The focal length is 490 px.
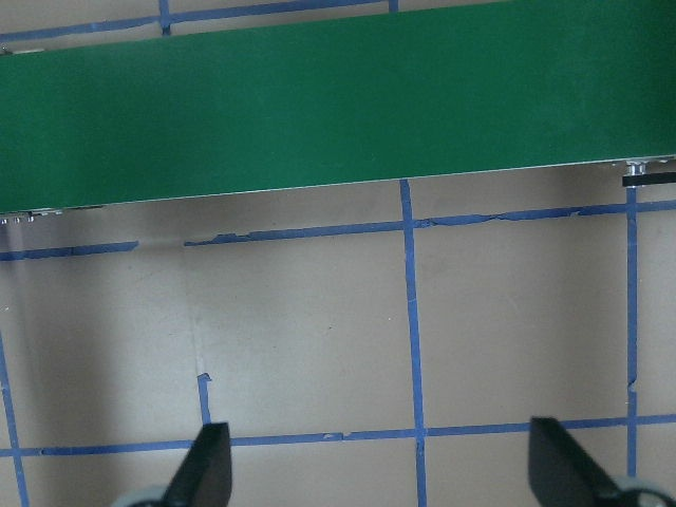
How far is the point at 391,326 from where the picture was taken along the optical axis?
551 mm

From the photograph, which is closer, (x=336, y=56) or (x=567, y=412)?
(x=336, y=56)

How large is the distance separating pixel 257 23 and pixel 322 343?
355mm

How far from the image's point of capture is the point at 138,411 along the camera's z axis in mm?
576

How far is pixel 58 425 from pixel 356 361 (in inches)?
14.42

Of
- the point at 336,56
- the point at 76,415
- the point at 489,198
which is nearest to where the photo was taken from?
the point at 336,56

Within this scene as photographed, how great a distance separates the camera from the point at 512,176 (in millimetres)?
525

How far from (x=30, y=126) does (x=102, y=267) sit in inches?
6.58

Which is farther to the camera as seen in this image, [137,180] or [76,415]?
[76,415]

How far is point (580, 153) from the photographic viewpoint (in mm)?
448

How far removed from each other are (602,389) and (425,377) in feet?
0.653

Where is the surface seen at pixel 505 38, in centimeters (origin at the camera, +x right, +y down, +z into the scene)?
(14.7, -19.3, 43.9)

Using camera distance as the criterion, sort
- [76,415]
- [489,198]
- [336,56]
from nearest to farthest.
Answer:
[336,56] → [489,198] → [76,415]

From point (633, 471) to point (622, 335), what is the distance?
16.3cm

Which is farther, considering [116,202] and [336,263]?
[336,263]

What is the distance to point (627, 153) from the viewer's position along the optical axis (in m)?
0.447

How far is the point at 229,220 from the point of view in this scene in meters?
0.544

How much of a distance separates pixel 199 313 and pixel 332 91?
0.945ft

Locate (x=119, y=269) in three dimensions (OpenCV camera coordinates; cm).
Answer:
(-25.3, 2.0, 55.7)

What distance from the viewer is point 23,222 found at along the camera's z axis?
55.5cm

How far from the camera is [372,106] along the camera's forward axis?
1.479 feet

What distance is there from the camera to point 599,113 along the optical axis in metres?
0.444

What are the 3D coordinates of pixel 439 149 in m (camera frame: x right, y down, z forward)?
(0.090, -0.095, 0.451)
